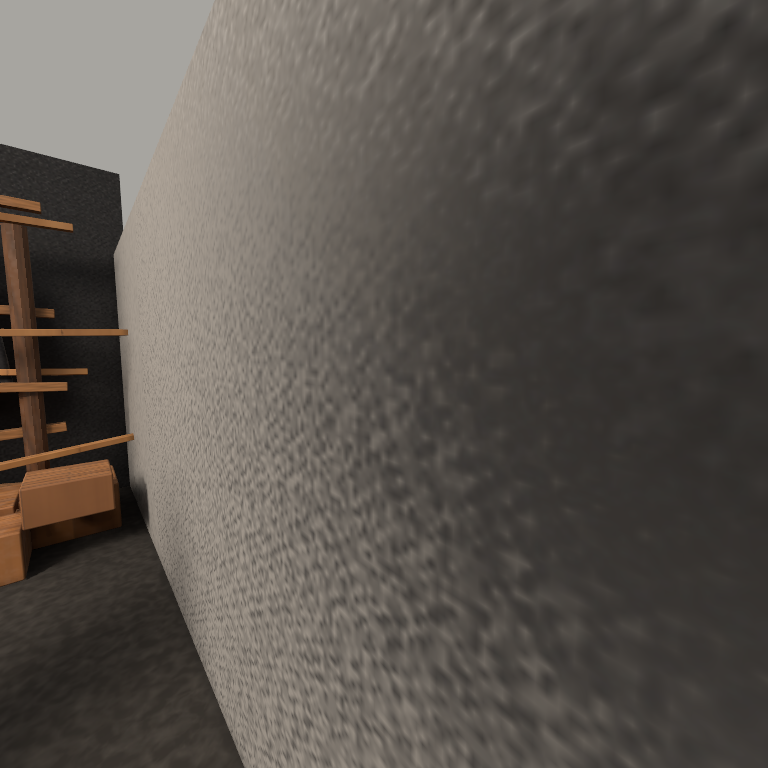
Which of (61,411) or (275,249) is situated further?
(61,411)

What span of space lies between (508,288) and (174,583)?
1.889 metres

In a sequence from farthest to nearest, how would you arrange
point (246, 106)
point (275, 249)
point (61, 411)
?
point (61, 411)
point (246, 106)
point (275, 249)

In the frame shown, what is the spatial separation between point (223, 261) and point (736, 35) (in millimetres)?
827

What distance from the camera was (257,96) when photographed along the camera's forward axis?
2.008 feet

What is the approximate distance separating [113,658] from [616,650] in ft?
5.568

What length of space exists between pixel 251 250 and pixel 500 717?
29.29 inches

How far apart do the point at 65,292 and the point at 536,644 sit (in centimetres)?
338.6

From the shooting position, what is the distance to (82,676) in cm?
118.7

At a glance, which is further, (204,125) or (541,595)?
(204,125)

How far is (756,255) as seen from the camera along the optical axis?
0.593 ft

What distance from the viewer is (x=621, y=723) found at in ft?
0.793

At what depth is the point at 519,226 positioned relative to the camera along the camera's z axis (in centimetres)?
27.4

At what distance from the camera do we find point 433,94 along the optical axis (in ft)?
1.076

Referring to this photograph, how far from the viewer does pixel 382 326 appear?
403 mm

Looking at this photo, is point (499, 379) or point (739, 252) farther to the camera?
point (499, 379)

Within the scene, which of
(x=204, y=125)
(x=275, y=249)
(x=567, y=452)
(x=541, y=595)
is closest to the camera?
(x=567, y=452)

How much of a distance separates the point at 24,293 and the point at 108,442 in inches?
38.13

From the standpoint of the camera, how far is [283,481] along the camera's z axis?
63.1cm

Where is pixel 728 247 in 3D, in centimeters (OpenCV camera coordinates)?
(18.2, -7.2, 18.8)

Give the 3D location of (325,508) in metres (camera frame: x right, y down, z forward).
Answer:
(-0.086, 0.183, 0.525)

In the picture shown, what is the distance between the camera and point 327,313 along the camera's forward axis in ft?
1.600

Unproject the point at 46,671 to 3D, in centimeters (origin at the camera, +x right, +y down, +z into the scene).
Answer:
(-114.1, 97.2, 120.6)
